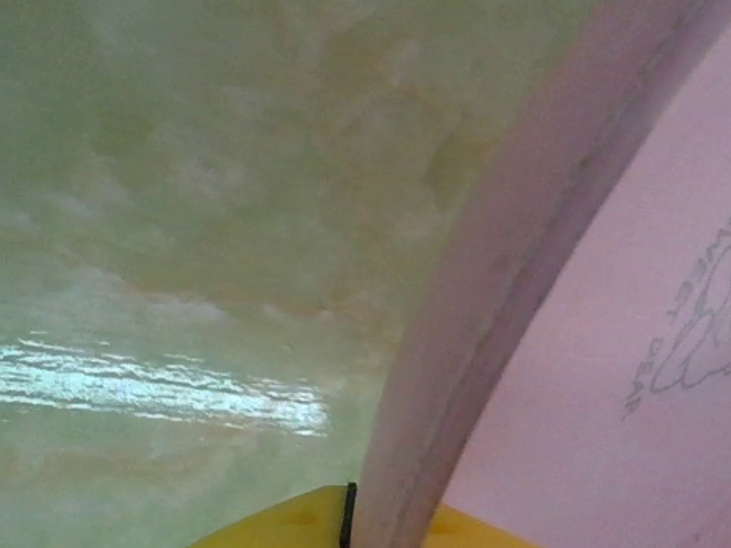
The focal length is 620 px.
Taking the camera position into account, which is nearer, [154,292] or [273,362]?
[154,292]

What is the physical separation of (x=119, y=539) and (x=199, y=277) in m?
0.073

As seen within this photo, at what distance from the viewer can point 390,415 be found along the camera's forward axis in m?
0.066

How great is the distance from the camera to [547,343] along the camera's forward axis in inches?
3.81

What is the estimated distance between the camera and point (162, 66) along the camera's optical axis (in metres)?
0.122

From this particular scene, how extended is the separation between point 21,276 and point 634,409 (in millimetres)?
126

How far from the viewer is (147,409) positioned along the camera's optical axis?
0.146m

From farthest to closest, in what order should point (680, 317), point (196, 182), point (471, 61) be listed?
point (471, 61)
point (196, 182)
point (680, 317)

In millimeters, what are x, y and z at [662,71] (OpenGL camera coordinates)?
(23, 16, -48)

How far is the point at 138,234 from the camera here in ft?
0.429

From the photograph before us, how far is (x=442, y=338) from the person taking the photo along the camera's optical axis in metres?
0.060

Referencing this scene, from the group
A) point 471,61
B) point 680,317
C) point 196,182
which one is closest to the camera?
point 680,317

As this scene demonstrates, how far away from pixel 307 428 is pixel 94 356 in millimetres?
61

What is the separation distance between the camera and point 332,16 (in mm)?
134

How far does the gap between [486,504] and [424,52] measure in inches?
4.00

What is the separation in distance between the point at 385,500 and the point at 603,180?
3.6 cm

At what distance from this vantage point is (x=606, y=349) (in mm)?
106

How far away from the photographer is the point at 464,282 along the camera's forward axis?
0.199 ft

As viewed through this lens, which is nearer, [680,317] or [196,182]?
[680,317]

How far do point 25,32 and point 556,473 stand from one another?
0.416ft

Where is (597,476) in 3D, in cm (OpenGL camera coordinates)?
(4.8, -4.2, -12.6)

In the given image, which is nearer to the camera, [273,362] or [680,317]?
[680,317]

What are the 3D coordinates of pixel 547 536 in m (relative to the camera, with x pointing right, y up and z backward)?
(0.038, -0.055, -0.127)
